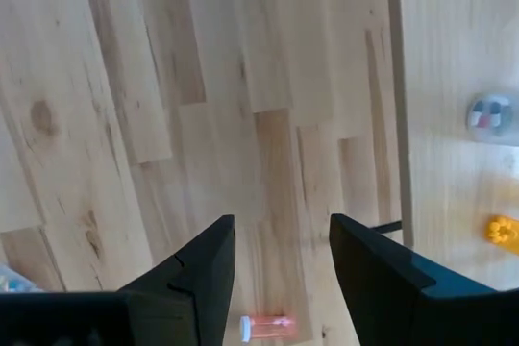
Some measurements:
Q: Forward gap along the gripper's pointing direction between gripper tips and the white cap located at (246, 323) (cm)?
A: Approximately 18.5 cm.
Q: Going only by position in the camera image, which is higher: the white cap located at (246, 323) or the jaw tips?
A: The jaw tips.
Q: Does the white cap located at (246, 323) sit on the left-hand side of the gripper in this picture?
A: yes
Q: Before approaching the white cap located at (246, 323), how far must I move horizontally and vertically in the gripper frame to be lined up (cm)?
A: 2.5 cm to the left, then 23.9 cm down.
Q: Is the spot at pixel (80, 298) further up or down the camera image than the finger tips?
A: Down.
